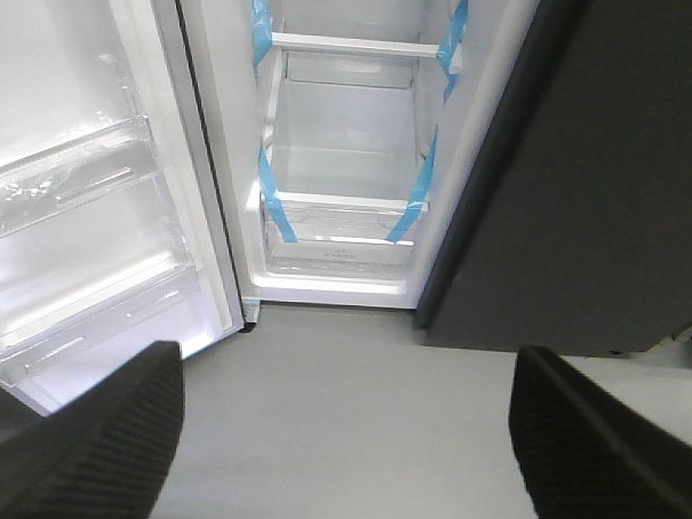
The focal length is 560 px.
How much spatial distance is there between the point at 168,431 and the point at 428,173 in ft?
2.98

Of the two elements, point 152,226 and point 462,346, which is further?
point 462,346

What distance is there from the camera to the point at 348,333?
4.080 ft

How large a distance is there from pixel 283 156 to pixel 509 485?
2.599 feet

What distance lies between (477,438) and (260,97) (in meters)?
0.77

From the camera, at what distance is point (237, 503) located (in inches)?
41.93

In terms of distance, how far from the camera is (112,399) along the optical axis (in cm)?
9.1

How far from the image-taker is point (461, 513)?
3.505 ft

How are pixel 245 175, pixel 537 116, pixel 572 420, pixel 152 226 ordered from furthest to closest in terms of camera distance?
pixel 245 175, pixel 152 226, pixel 537 116, pixel 572 420

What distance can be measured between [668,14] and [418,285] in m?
0.70

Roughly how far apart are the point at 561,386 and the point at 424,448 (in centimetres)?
109.1

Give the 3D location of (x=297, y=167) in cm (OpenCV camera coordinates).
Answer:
(-11.1, -21.3, 130.6)

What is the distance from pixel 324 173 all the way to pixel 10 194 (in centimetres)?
85.1

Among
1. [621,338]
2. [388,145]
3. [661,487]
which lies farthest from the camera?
[388,145]

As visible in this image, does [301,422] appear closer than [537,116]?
No

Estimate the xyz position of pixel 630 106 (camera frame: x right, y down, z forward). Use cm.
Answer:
(31.2, -16.8, 61.7)

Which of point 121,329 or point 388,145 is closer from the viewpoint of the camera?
point 121,329

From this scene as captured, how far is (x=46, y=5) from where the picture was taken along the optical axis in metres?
0.47

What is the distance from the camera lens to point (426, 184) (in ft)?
3.24

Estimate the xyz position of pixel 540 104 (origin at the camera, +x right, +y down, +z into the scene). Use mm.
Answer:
(218, -174, 632)

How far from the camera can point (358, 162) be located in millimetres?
1324

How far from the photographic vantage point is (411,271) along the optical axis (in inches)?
44.75

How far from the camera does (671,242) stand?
84.5cm
